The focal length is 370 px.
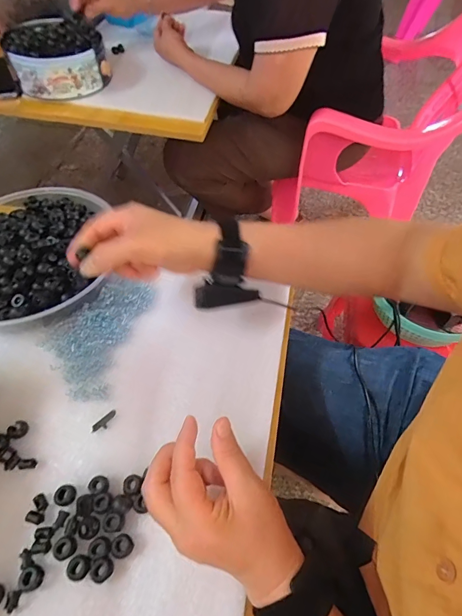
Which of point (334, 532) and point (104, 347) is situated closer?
point (334, 532)

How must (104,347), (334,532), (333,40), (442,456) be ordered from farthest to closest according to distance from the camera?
(333,40) → (104,347) → (334,532) → (442,456)

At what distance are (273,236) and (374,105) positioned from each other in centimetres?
58.9

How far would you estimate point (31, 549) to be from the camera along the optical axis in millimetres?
336

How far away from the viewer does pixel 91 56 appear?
2.306 ft

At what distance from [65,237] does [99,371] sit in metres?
0.179

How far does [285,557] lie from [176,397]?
18.5cm

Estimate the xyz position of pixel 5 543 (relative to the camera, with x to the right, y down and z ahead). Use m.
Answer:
(-0.189, 0.199, 0.342)

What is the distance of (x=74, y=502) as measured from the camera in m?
0.353

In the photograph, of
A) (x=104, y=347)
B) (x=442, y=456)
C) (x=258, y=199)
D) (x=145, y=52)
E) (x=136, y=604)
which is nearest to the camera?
(x=442, y=456)

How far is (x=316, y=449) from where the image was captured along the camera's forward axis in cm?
48.2

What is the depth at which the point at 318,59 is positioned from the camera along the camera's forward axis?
0.634 m

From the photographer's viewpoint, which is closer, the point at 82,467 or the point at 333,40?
the point at 82,467

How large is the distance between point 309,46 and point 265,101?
0.400ft

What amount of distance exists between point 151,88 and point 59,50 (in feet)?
0.739

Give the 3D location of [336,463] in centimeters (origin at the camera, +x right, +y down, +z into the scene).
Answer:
(13.8, 19.8, 46.6)

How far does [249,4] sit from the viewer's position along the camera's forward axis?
0.625 metres

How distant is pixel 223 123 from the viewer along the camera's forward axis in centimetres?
77.4

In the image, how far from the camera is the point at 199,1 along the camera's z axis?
0.896 metres

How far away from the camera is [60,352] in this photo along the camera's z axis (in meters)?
0.436

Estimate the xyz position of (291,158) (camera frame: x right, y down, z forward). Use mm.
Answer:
(140, -338, 804)

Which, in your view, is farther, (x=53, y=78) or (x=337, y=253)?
(x=53, y=78)

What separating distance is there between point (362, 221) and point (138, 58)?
73.5 centimetres
